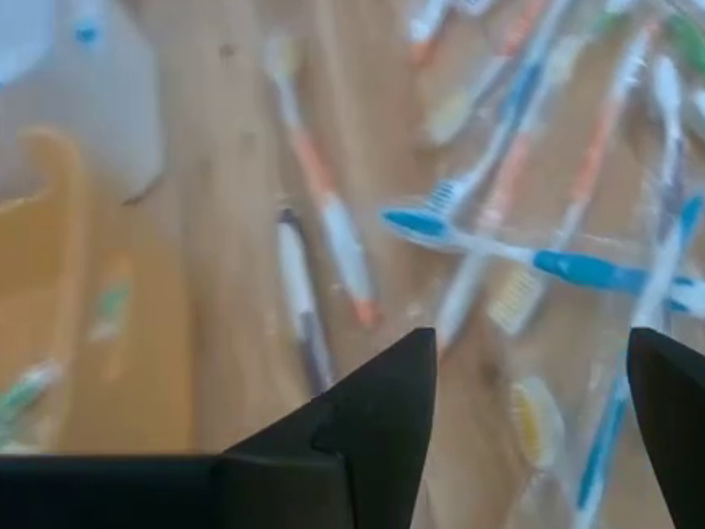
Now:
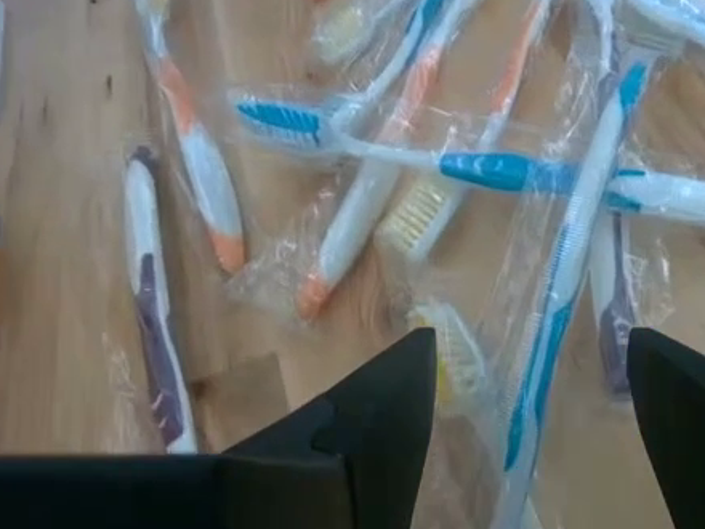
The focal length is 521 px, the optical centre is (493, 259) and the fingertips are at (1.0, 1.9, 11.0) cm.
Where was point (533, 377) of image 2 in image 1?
[603, 442]
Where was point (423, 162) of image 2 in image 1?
[520, 257]
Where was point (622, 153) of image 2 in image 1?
[680, 265]
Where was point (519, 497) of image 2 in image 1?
out of view
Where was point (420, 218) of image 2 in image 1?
[517, 305]
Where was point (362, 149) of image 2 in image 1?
[472, 243]
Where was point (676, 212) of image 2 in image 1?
out of view
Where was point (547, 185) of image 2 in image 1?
[618, 285]
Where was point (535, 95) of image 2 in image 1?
[608, 191]
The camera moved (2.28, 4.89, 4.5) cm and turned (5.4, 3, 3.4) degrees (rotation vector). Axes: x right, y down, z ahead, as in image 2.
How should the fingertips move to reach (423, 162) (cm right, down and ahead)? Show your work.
Same point in image 1: (520, 257)
Lens distortion: small
With the camera's turn undone = (520, 257) rotated by (-5.4, -3, -3.4) degrees = (494, 305)
Shift in y = 305 − 162 = 143 px
Pixels from centre = 305 − 259 = 46 px
Depth = (focal length × move down − pixels from centre × move ahead) ÷ shift = (521 × 4.89 − 46 × 4.5) ÷ 143 = (2547.69 − 207) ÷ 143 = 2340.69 ÷ 143 = 16.4 cm
Right of the camera = (x − centre x) × depth ÷ focal length = (423 − 493) × 16.4 ÷ 521 = -2.2 cm
Down from the camera = (y − centre y) × depth ÷ focal length = (162 − 259) × 16.4 ÷ 521 = -3.1 cm
Offset = (right, down, depth) − fingertips = (-2.2, -3.1, 16.4) − (1.0, 1.9, 11.0) = (-3.2, -5.0, 5.4) cm
Between the fingers? no
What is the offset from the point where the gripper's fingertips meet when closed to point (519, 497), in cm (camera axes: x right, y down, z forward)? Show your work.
Same point in image 1: out of view, so can't triangulate
Depth by eye ≈ 11.6 cm
Right of the camera = (x − centre x) × depth ÷ focal length = (519 − 493) × 11.6 ÷ 521 = 0.6 cm
Down from the camera = (y − centre y) × depth ÷ focal length = (497 − 259) × 11.6 ÷ 521 = 5.3 cm
Offset = (right, down, depth) − fingertips = (0.6, 5.3, 11.6) − (1.0, 1.9, 11.0) = (-0.4, 3.4, 0.6) cm
Between the fingers? no
